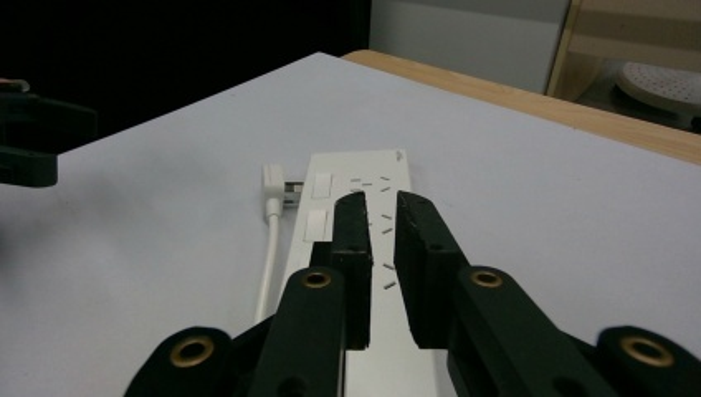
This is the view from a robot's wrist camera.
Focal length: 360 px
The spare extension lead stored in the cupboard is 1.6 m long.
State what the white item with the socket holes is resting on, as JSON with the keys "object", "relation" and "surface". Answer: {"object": "power strip", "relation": "on", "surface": "table"}
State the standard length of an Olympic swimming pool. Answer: An Olympic swimming pool is 50 metres long.
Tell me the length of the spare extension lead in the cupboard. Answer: 1.6 m
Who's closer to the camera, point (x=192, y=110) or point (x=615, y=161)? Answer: Point (x=615, y=161).
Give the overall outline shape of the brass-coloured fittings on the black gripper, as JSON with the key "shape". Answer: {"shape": "round"}
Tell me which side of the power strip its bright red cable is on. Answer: The cable is white, not red, and it's on the left side of the power strip.
